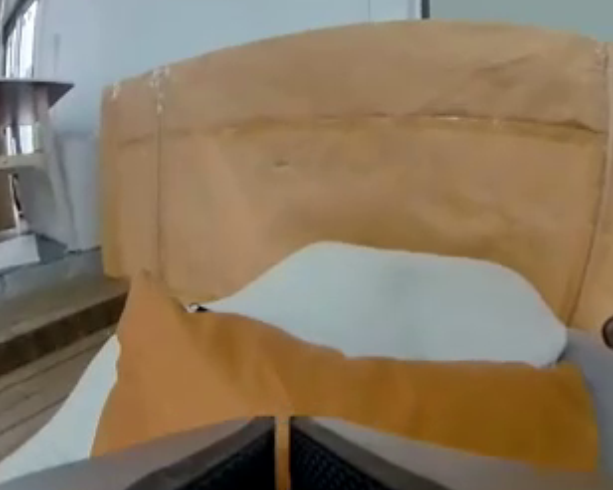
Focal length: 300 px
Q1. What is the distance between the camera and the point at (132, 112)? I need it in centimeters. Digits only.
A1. 97.4

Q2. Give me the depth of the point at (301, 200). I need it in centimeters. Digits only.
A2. 77.9

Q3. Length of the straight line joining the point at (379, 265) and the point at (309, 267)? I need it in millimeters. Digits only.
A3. 92

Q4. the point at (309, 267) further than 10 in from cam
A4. Yes.

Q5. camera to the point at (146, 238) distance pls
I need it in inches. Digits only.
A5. 40.9

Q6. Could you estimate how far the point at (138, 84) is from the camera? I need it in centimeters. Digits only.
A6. 94.6

